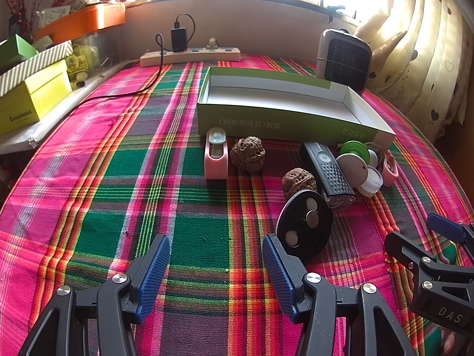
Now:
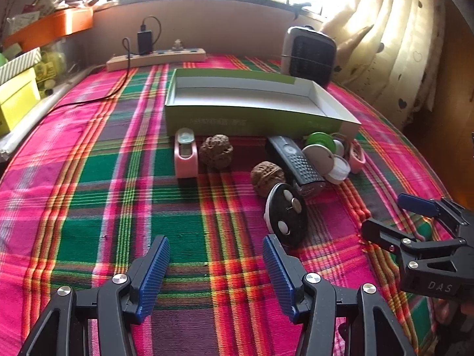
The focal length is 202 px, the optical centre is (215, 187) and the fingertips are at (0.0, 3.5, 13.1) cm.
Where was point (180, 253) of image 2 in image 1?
[202, 256]
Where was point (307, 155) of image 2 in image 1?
[340, 164]
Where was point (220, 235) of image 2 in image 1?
[245, 242]
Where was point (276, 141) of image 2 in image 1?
[311, 147]
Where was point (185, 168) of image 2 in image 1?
[214, 169]
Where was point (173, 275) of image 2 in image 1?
[191, 279]
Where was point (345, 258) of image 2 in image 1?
[369, 277]
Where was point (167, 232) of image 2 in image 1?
[190, 234]
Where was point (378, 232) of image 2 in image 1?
[400, 247]
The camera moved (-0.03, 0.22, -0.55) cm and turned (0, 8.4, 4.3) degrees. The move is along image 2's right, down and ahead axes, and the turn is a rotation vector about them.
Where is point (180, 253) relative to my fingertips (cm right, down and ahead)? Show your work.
Same point in image 1: (202, 256)
Lens distortion: small
Without the rotation = (202, 256) rotated by (0, -8.4, -4.3) degrees = (177, 259)
Shift in y = 259 - 253 = 6 px, too small to triangulate
Depth by eye ≈ 12.3 cm
Right of the camera ≈ -2.2 cm
Down from the camera ≈ 4.2 cm
From the fingertips = (right, down, depth) - fingertips = (-2.2, 4.2, 12.3) - (0.0, 3.5, 13.1) = (-2.2, 0.7, -0.8) cm
Would the fingertips close on that exact spot? maybe
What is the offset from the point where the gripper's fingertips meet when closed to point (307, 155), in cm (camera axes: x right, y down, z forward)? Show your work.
Same point in image 1: (340, 164)
Lens distortion: too large to triangulate
Depth by eye ≈ 16.9 cm
Right of the camera ≈ 8.4 cm
Down from the camera ≈ -2.9 cm
From the fingertips = (right, down, depth) - fingertips = (8.4, -2.9, 16.9) - (0.0, 3.5, 13.1) = (8.4, -6.4, 3.8) cm
Would the fingertips close on that exact spot? no
